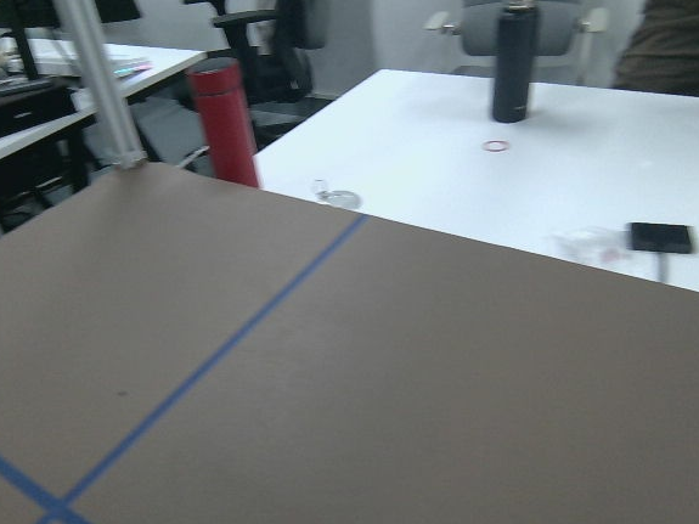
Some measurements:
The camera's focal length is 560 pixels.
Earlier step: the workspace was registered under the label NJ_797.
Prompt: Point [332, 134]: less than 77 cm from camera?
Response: no

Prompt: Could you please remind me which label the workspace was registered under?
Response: The workspace was registered under the label NJ_797.

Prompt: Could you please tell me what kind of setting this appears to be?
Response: It appears to be an office or lab-style room with desks and chairs.

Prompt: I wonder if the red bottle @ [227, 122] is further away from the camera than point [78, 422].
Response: yes

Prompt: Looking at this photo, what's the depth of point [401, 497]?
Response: 37 cm

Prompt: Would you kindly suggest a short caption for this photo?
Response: Brown work surface with blue lines in an office

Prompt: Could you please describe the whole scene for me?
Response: The photo shows a plain brown surface marked with crossing lines of blue tape, next to a white table. A tall red cylindrical object and a dark bottle stand in the background, along with a few small items on the white table. Office chairs and another desk can be seen further back.

